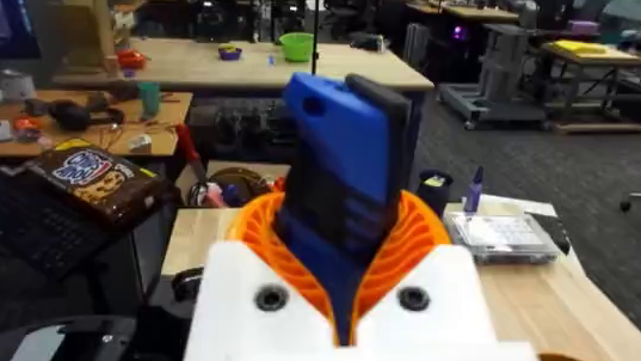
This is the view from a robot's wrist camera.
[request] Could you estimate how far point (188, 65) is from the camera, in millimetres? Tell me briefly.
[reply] The depth of point (188, 65) is 2861 millimetres.
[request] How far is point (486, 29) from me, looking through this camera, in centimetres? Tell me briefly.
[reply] In camera coordinates, point (486, 29) has a depth of 532.6 centimetres.
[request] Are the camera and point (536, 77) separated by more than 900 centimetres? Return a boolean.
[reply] false
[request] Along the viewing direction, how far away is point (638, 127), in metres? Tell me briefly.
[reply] The camera sees point (638, 127) at a depth of 5.109 metres.
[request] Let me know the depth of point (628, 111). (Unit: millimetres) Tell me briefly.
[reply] The depth of point (628, 111) is 5473 millimetres.
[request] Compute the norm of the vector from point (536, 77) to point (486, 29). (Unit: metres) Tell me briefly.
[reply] As the crow flies, point (536, 77) to point (486, 29) is 0.917 metres.
